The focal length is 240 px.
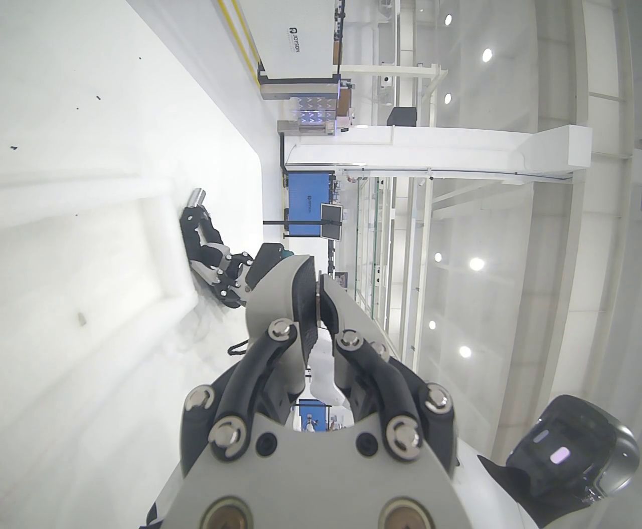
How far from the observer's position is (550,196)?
3.700 m

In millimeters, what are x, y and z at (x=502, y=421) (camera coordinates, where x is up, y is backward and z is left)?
(-2694, -4076, -3400)

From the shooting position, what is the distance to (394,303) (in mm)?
5773

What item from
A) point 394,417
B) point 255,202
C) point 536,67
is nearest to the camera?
point 394,417

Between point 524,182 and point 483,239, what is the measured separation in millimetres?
1076

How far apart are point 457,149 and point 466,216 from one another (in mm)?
1345

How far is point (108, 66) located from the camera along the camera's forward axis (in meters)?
0.215

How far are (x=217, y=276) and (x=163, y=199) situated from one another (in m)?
0.142

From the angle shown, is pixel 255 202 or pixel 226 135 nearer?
pixel 226 135

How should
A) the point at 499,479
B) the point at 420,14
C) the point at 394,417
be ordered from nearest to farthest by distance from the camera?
the point at 394,417, the point at 499,479, the point at 420,14

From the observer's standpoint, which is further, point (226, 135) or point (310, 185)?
point (310, 185)

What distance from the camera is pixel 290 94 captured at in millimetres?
3210

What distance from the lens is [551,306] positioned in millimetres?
3798

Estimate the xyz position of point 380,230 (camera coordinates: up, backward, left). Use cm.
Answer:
(97.2, -550.9, -154.0)

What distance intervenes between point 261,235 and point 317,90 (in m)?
3.178

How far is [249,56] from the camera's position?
102.61 inches

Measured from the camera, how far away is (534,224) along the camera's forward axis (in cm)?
379.5

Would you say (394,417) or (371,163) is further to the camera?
(371,163)

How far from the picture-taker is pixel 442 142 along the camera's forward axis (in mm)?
3645

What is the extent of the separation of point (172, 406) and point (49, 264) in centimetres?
27.2

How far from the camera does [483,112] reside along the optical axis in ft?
12.495

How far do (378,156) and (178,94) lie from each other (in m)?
4.001

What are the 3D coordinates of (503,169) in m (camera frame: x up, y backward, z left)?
(1.613, -3.589, -2.964)
